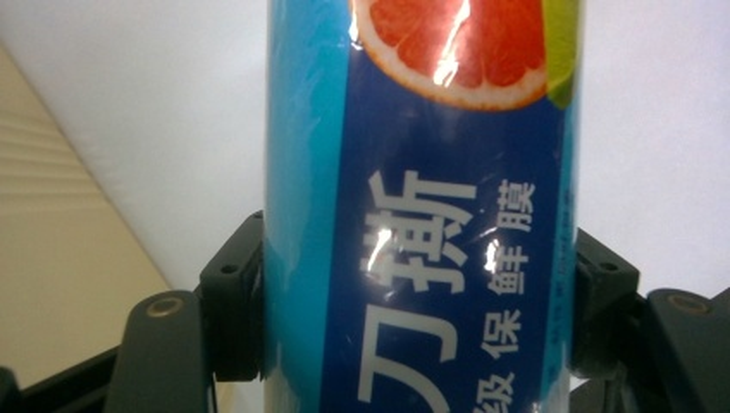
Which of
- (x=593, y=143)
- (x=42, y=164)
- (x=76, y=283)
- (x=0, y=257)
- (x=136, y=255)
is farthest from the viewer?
(x=593, y=143)

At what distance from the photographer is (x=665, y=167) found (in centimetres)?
27.1

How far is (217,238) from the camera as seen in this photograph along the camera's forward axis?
0.771 feet

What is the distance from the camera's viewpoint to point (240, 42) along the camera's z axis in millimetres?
227

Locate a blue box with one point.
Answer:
[420,224]

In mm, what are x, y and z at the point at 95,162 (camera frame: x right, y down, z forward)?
(-162, -27, 222)

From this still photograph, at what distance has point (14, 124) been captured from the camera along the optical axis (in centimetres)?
17.7

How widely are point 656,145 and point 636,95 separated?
0.040 meters

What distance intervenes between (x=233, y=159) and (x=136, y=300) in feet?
0.312

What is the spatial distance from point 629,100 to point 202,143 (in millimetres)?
292

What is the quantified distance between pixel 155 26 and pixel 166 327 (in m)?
0.224

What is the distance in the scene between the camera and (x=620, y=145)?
26.5 cm

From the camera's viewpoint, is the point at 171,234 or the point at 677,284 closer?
the point at 171,234

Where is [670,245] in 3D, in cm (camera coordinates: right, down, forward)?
(22.9, 2.9, 27.7)

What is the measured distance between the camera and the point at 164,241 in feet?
0.758

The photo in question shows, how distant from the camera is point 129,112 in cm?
22.3

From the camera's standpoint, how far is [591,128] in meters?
0.261
